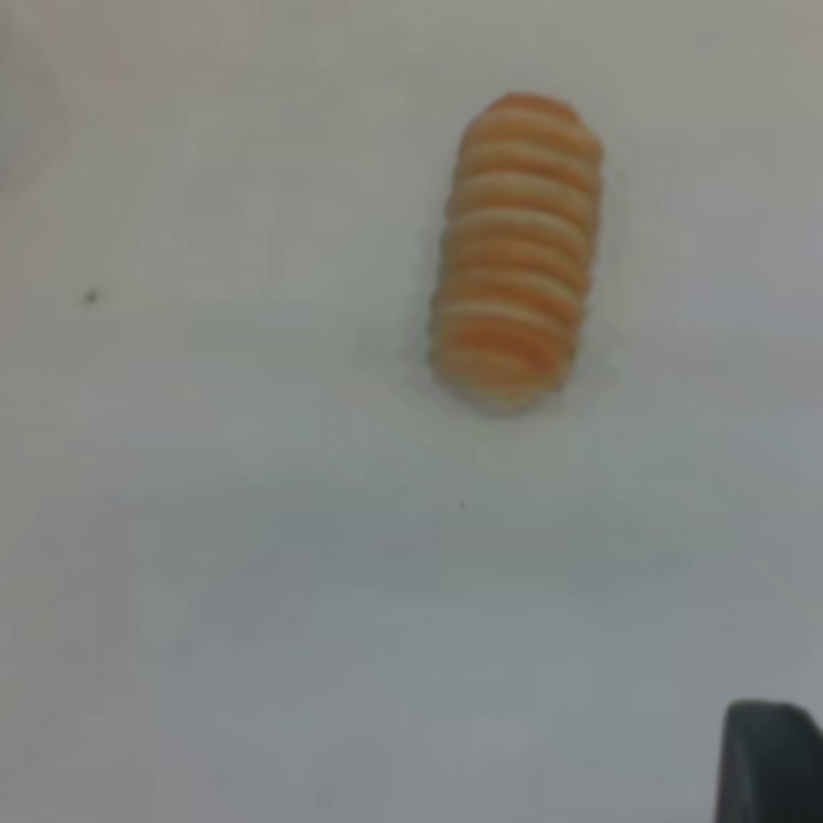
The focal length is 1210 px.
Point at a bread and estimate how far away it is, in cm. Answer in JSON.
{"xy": [515, 246], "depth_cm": 47.8}
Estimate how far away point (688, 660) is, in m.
0.444
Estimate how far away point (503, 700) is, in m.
0.442
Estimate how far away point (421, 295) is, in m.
0.524
